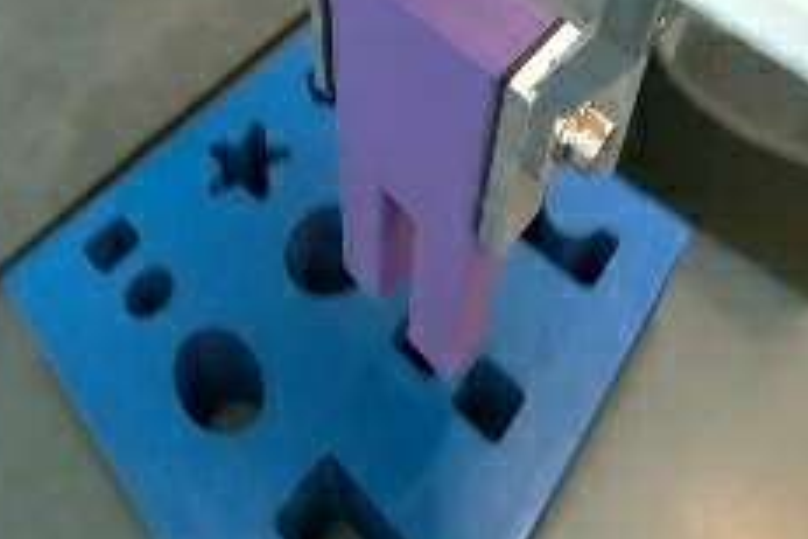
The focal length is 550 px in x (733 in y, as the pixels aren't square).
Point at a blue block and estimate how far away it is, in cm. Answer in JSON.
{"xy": [201, 295], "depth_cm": 24.5}
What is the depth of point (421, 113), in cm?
13.7
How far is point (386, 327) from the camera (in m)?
0.23
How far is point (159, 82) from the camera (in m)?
0.37
